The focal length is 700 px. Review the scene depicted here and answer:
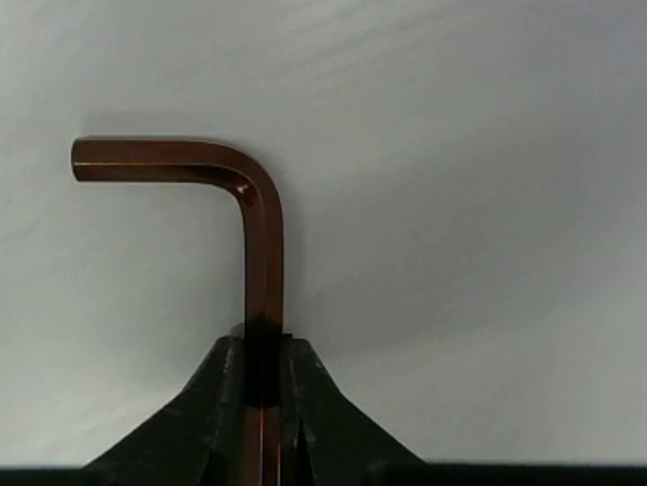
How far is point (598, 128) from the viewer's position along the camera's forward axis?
14.7 centimetres

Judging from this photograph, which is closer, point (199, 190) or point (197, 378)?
point (197, 378)

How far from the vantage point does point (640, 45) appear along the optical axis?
14.3cm

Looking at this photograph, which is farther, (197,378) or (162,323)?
(162,323)

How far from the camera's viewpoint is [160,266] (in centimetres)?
14.0

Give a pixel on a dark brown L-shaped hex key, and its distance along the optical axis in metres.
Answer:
[265,233], 0.138 metres

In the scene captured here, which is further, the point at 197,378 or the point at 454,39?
the point at 454,39

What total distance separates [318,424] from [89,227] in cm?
6.7

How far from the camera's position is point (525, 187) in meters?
0.148

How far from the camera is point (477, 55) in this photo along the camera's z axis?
0.454 feet

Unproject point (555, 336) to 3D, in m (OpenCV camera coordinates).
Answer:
(0.051, 0.021, 0.159)

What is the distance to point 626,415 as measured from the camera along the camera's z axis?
0.169 metres

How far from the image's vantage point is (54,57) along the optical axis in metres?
0.125

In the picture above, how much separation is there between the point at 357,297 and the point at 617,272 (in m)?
0.058

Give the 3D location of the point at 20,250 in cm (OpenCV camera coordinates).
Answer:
(-6.0, 0.2, 13.4)

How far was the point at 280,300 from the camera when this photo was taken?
0.472ft

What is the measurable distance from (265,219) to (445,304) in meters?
0.044

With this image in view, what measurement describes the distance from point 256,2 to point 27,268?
6.8cm
